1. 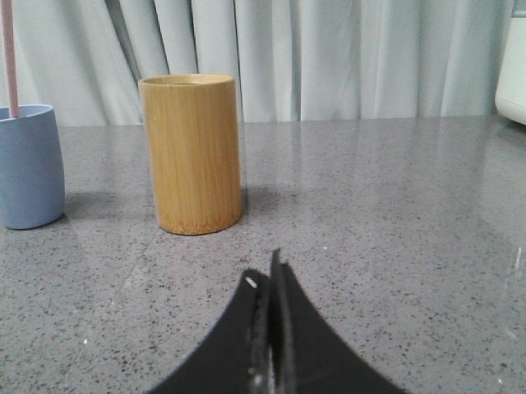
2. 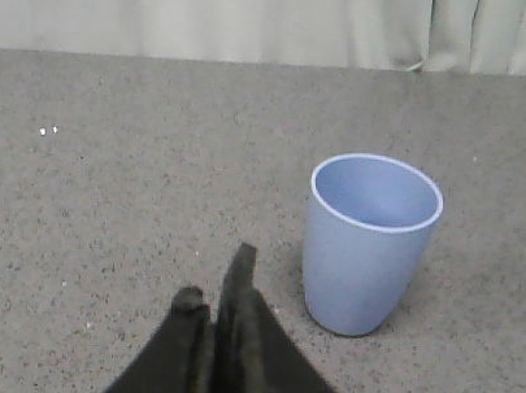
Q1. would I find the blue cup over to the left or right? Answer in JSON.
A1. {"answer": "right"}

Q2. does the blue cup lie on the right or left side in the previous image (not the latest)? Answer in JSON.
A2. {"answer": "left"}

